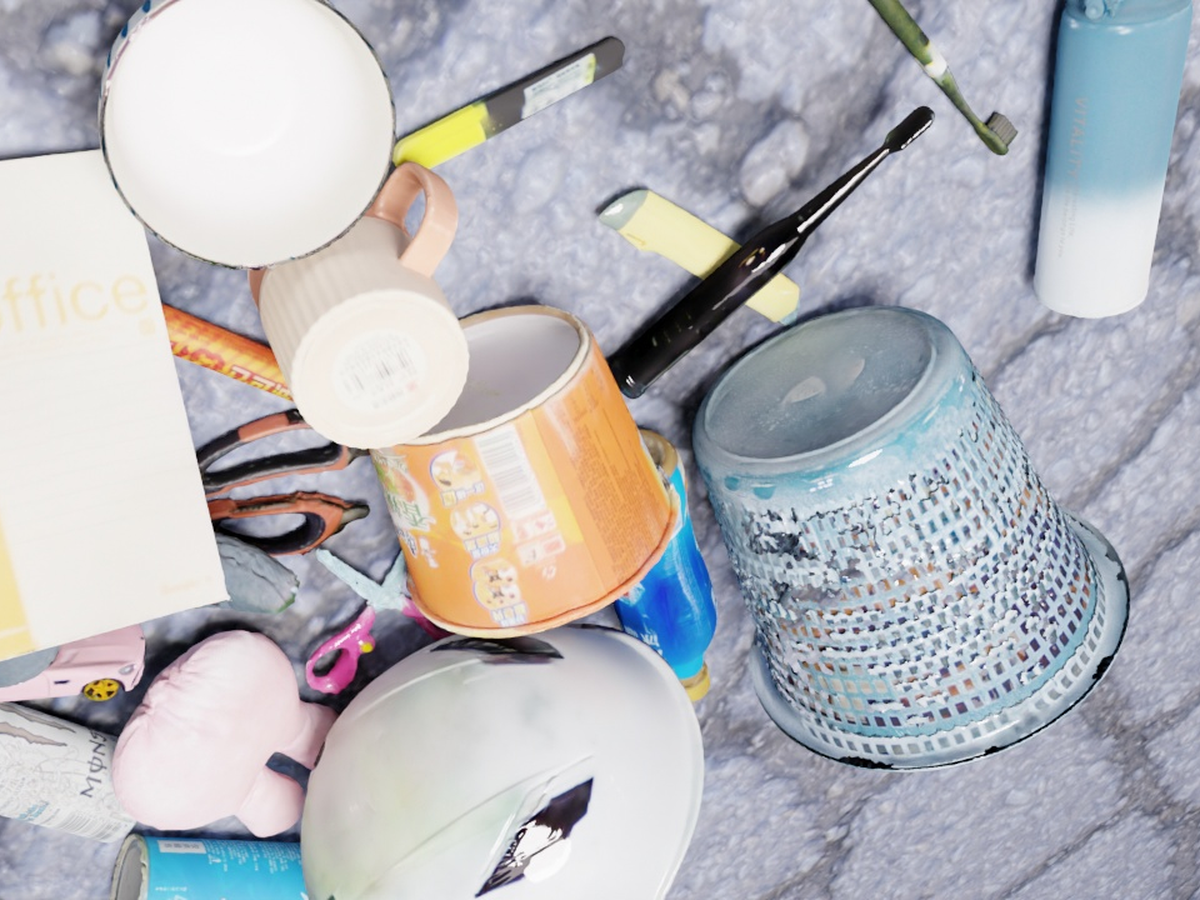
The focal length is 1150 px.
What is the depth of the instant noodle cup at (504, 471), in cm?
58.1
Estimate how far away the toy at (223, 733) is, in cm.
67.4
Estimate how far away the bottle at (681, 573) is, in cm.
72.4
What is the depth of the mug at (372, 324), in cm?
52.0
